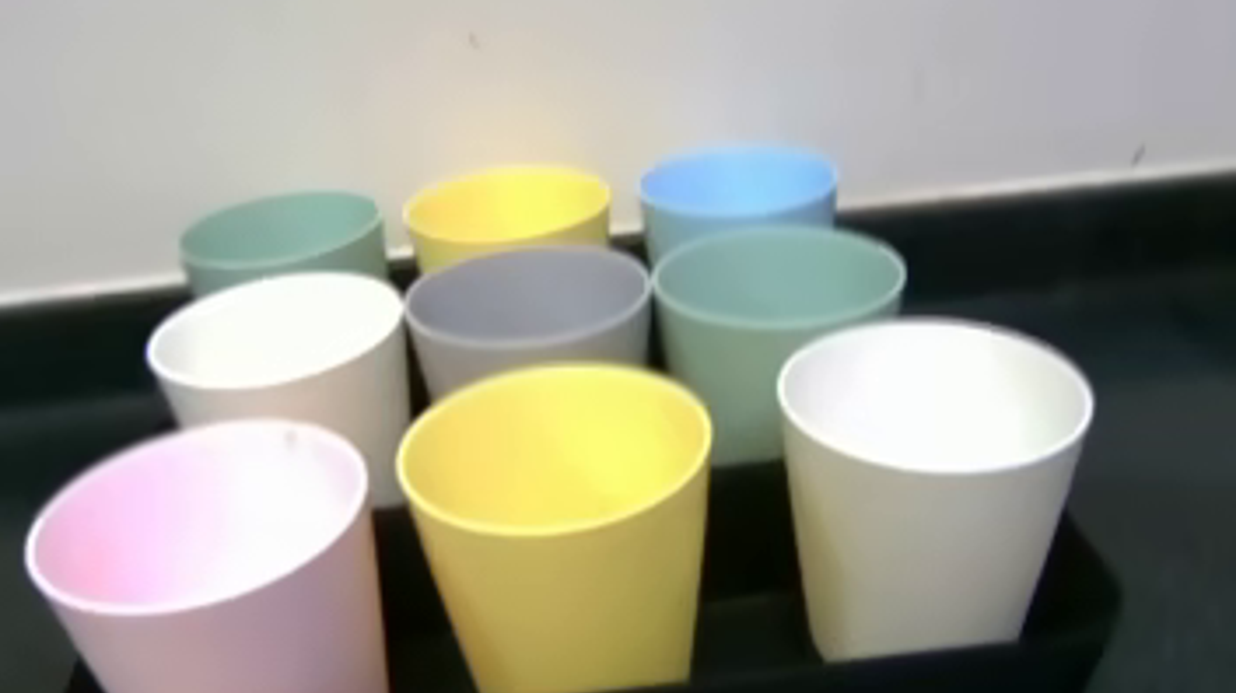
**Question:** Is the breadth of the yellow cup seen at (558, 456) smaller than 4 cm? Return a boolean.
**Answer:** false

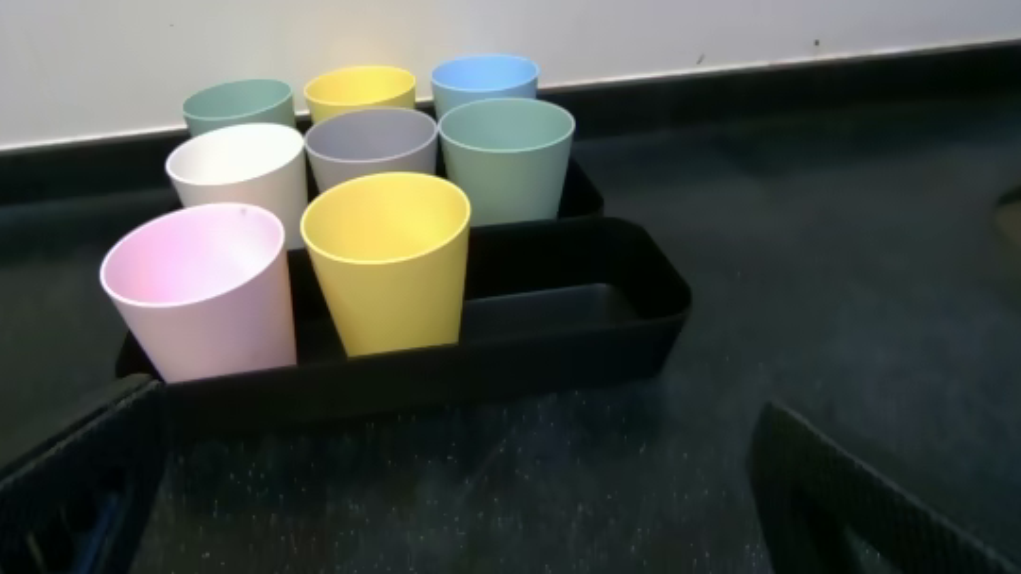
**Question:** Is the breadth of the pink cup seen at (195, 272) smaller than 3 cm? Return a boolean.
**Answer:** false

